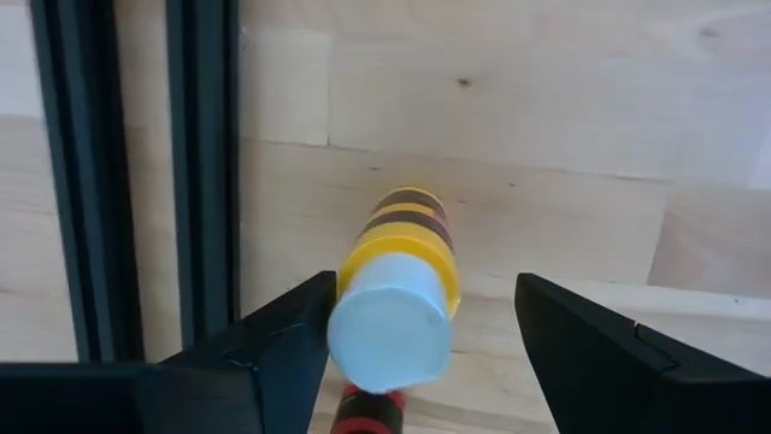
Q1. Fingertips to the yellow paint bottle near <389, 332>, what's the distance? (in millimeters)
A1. 28 mm

